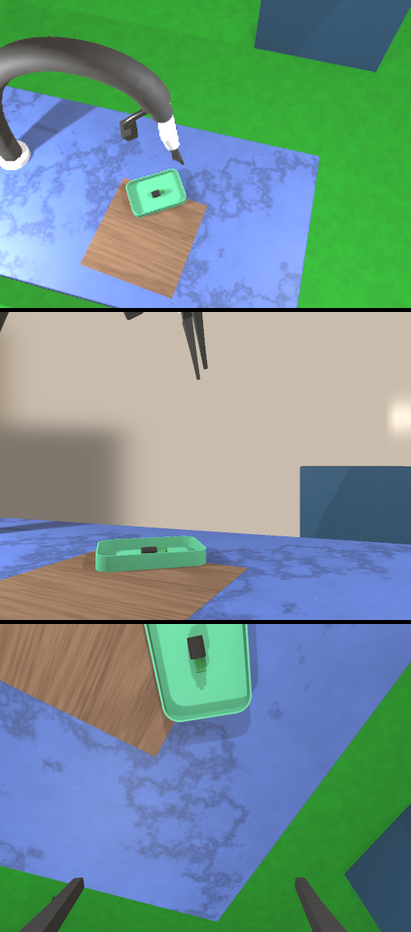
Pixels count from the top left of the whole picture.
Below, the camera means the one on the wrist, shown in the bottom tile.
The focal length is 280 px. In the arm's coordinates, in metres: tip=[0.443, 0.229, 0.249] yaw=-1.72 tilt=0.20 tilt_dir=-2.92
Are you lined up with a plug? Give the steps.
Plug: pixel (197, 652)
Going straight down, the gripper lands at: (187, 714)
Error right in the picture ≈ 0.014 m
Error up in the picture ≈ 0.071 m
Picture right, in the arm's axes = (cos(yaw), sin(yaw)) = (cos(-1.72), sin(-1.72)) = (-0.149, -0.989)
Picture up, in the arm's axes = (-sin(yaw), cos(yaw)) = (0.989, -0.149)
Move = error right × picture right + error up × picture up = 0.014 × (-0.149, -0.989) + 0.071 × (0.989, -0.149) = (0.068, -0.024) m
Goal = tip + move = (0.443, 0.229) + (0.068, -0.024) = (0.511, 0.205) m
Length of the move = √(0.068² + (-0.024)²) = 0.072 m
Lined up (within 0.02 m)? 0.072 ≥ 0.02, so no
